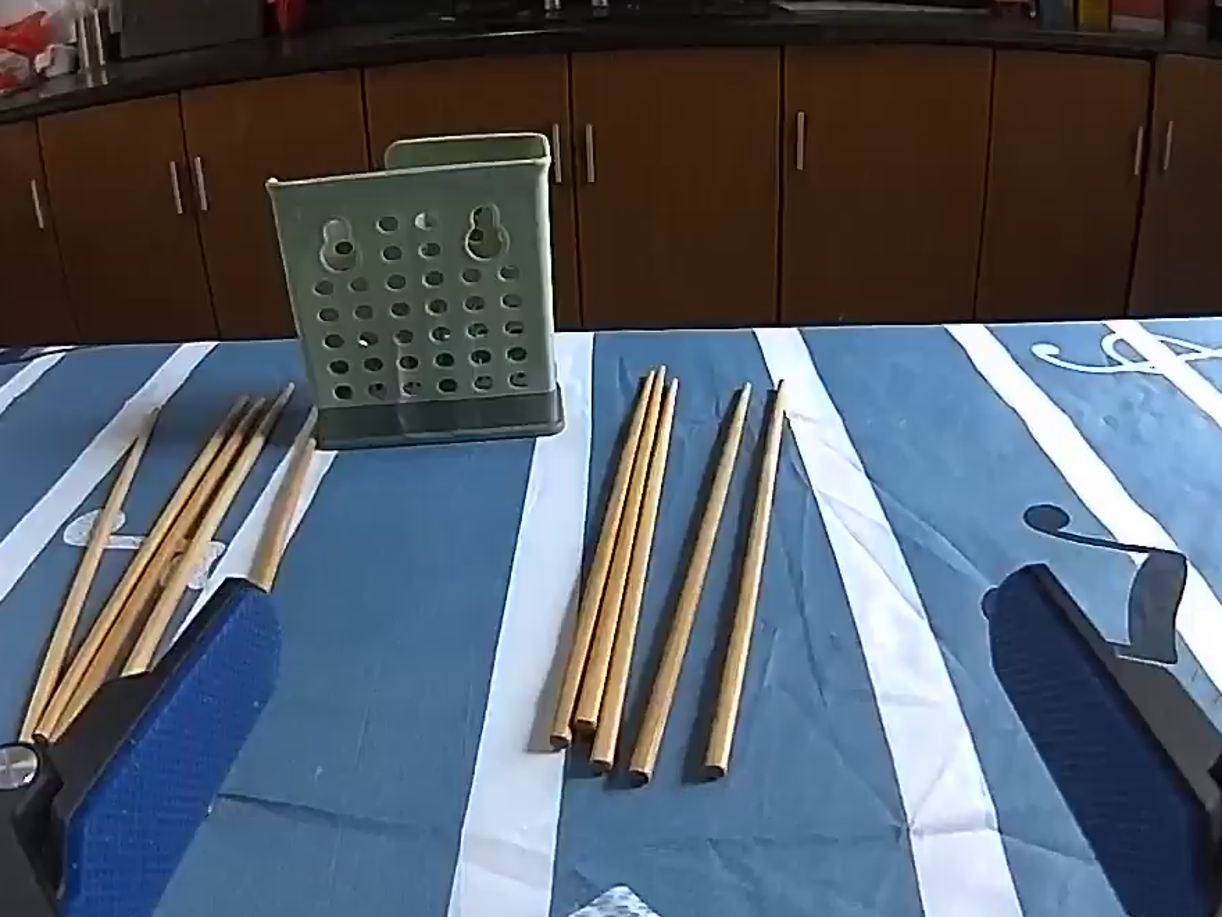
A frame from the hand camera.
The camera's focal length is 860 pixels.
(1) Is the left half of the image free of the pale green perforated utensil holder at x=418, y=268?
Solution: No
(2) Would a gripper starting at the left edge of the image have more or less risk of hitting the pale green perforated utensil holder at x=418, y=268 than one at the right edge?
Solution: More
